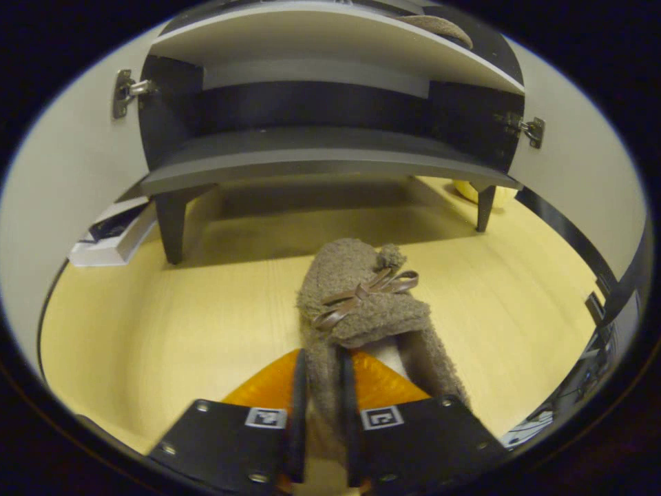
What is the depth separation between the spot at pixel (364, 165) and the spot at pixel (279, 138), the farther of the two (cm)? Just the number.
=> 5.8
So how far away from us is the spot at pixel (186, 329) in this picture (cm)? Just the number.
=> 15.4
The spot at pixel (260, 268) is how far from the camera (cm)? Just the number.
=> 22.5
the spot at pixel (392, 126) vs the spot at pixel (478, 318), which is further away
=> spot at pixel (392, 126)
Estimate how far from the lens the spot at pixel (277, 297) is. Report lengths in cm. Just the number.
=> 19.7
